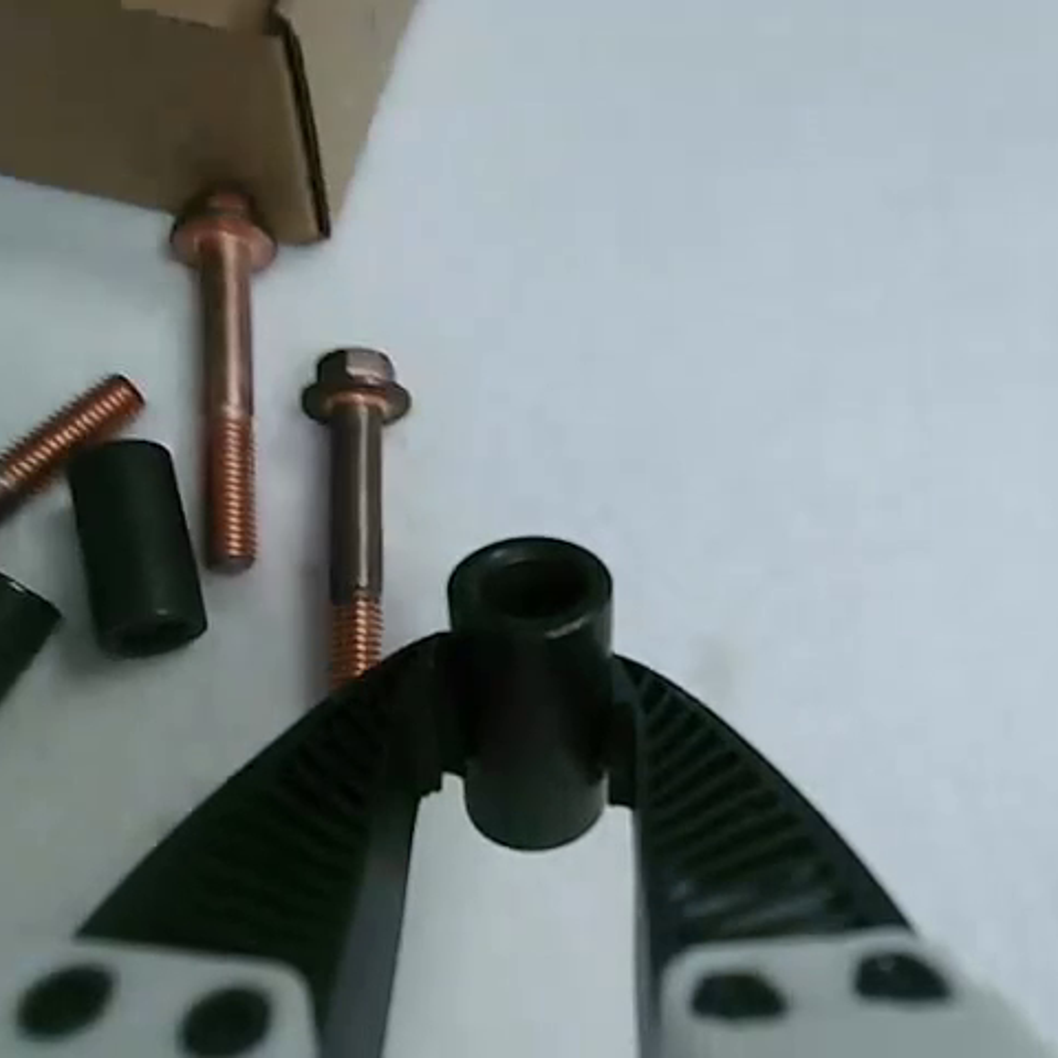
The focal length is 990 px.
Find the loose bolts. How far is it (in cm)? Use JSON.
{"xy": [358, 499], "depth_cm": 18.2}
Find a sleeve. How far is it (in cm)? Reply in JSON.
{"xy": [538, 706], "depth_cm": 11.8}
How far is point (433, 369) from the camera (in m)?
0.20
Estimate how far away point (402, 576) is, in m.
0.19
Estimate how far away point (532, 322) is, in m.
0.21
